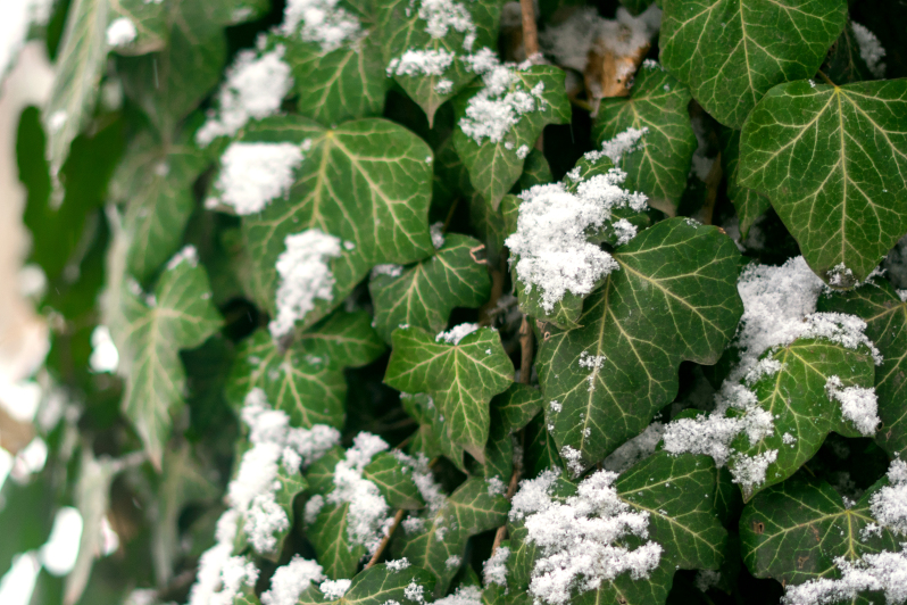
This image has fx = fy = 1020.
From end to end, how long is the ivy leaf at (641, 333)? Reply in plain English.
About 6.9 cm, I think.
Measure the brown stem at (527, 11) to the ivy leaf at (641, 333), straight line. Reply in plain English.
Approximately 11.0 cm.
